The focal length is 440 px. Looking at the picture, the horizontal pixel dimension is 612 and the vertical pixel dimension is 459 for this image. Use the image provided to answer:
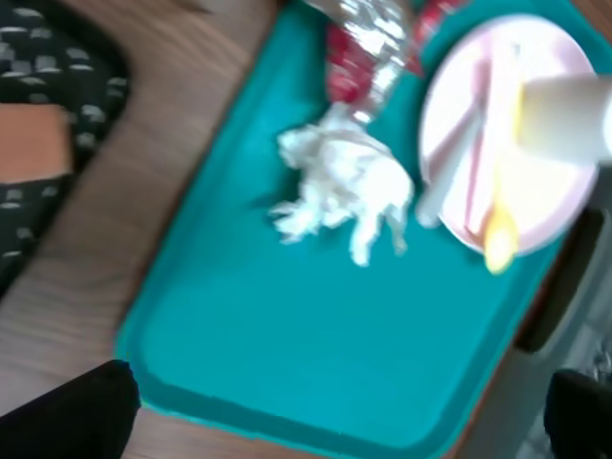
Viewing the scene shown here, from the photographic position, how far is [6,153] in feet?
0.771

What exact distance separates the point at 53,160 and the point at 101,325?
0.111 meters

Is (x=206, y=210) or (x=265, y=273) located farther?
(x=265, y=273)

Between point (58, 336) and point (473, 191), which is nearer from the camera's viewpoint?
point (58, 336)

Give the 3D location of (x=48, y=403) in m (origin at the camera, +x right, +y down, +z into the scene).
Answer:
(-0.042, 0.028, 0.074)

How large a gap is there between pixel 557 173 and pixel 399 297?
0.182 m

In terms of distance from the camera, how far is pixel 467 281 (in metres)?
0.372

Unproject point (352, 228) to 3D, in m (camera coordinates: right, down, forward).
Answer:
(0.036, 0.000, 0.328)

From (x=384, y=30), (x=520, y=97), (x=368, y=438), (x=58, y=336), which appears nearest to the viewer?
(x=384, y=30)

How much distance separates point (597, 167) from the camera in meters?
0.400

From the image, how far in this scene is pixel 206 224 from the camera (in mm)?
296

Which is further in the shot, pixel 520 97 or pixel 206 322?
pixel 520 97

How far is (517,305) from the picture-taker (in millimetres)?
386

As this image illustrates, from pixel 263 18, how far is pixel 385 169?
4.99 inches

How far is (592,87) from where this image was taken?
289mm

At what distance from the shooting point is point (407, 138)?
32.5cm

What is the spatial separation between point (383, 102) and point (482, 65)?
0.083 m

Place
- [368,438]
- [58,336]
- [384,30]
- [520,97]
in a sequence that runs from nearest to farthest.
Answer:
[384,30]
[58,336]
[520,97]
[368,438]

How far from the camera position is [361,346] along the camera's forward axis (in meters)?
0.354

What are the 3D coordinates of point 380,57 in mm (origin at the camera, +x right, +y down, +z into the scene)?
(46, -105, 262)

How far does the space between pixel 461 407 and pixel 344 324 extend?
0.499 ft

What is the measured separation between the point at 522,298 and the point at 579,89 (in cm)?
18.7

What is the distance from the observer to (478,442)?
407mm
